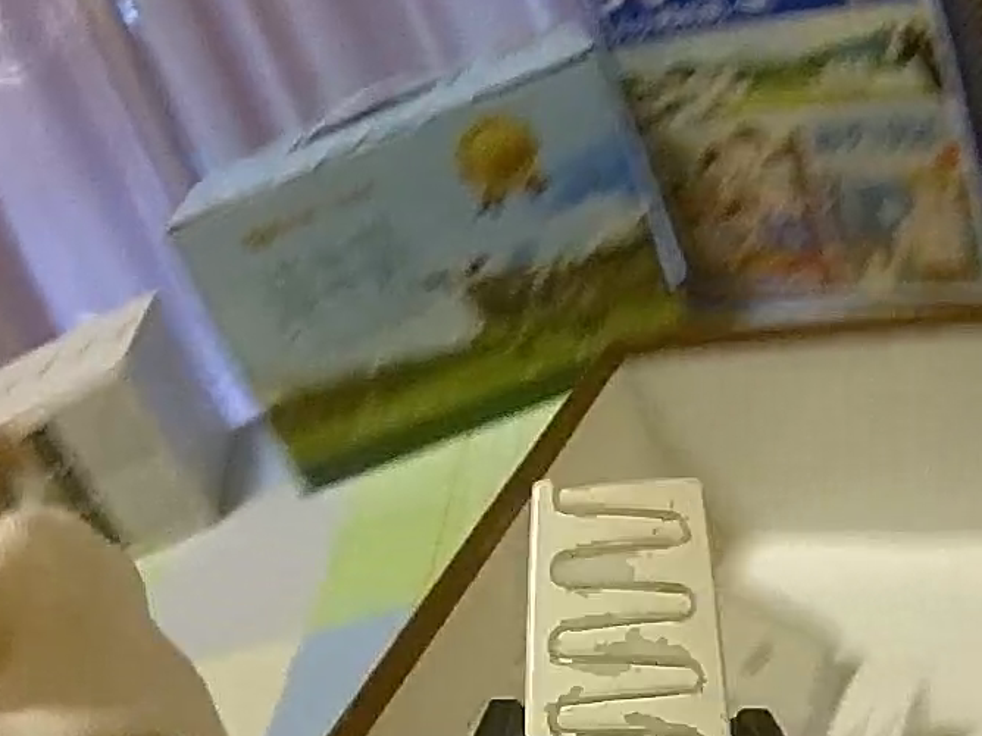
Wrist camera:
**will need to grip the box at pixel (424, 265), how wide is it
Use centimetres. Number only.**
27.4

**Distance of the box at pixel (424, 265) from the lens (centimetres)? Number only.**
63.9

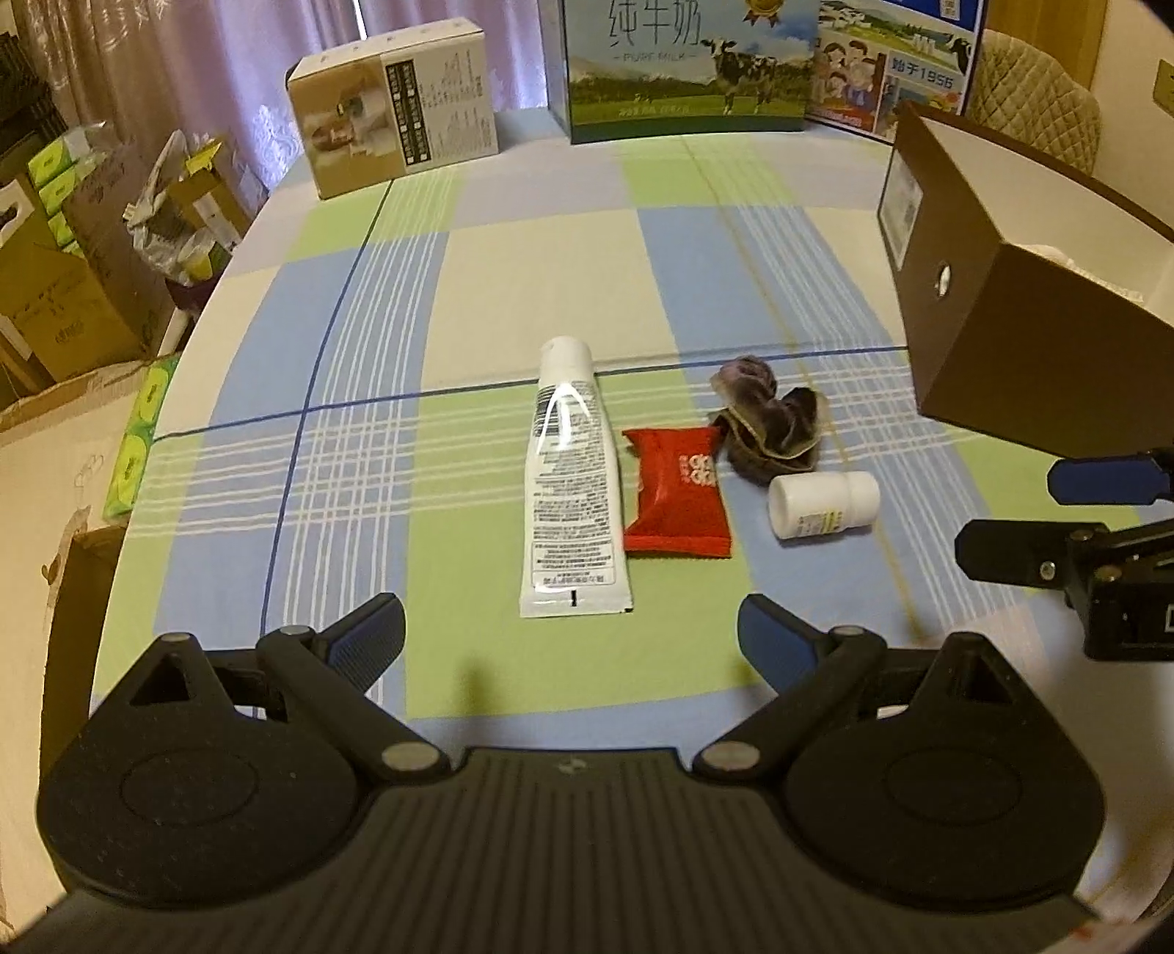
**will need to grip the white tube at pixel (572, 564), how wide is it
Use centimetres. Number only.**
4.2

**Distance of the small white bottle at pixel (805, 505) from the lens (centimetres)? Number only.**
21.4

